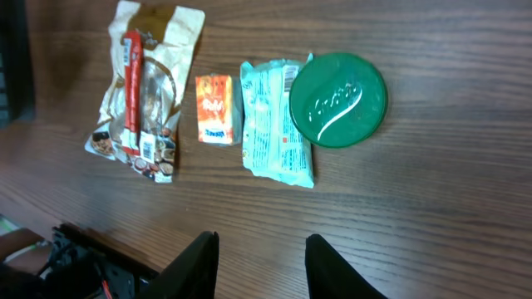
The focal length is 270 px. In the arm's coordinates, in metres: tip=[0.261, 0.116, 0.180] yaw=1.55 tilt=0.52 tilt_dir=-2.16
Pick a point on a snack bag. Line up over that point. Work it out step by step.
Snack bag: pixel (276, 148)
Going straight down, the gripper lands at: (349, 156)
Offset right in the image ≈ -0.067 m
Offset up in the image ≈ 0.007 m
Image right, in the arm's axes = (cos(yaw), sin(yaw)) = (cos(1.55), sin(1.55)) = (0.021, 1.000)
Image up, in the arm's axes = (-sin(yaw), cos(yaw)) = (-1.000, 0.021)
Move = offset right × image right + offset up × image up = -0.067 × (0.021, 1.000) + 0.007 × (-1.000, 0.021) = (-0.008, -0.067) m
Target = tip + move = (0.261, 0.116) + (-0.008, -0.067) = (0.253, 0.049) m
Distance to move = √((-0.008)² + (-0.067)²) = 0.067 m
Lined up before moving (within 0.02 m)? 0.067 ≥ 0.02, so no
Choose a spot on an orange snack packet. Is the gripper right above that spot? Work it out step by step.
Orange snack packet: pixel (219, 95)
Going straight down, the gripper lands at: (349, 156)
Offset right in the image ≈ -0.137 m
Offset up in the image ≈ 0.060 m
Image right, in the arm's axes = (cos(yaw), sin(yaw)) = (cos(1.55), sin(1.55)) = (0.021, 1.000)
Image up, in the arm's axes = (-sin(yaw), cos(yaw)) = (-1.000, 0.021)
Move = offset right × image right + offset up × image up = -0.137 × (0.021, 1.000) + 0.060 × (-1.000, 0.021) = (-0.063, -0.136) m
Target = tip + move = (0.261, 0.116) + (-0.063, -0.136) = (0.198, -0.020) m
Distance to move = √((-0.063)² + (-0.136)²) = 0.150 m
Lined up (within 0.02 m)? 0.150 ≥ 0.02, so no
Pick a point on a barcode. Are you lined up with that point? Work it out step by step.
Barcode: pixel (126, 40)
Going straight down, the gripper lands at: (349, 156)
Offset right in the image ≈ -0.272 m
Offset up in the image ≈ 0.130 m
Image right, in the arm's axes = (cos(yaw), sin(yaw)) = (cos(1.55), sin(1.55)) = (0.021, 1.000)
Image up, in the arm's axes = (-sin(yaw), cos(yaw)) = (-1.000, 0.021)
Move = offset right × image right + offset up × image up = -0.272 × (0.021, 1.000) + 0.130 × (-1.000, 0.021) = (-0.136, -0.269) m
Target = tip + move = (0.261, 0.116) + (-0.136, -0.269) = (0.125, -0.153) m
Distance to move = √((-0.136)² + (-0.269)²) = 0.301 m
Lined up (within 0.02 m)? 0.301 ≥ 0.02, so no
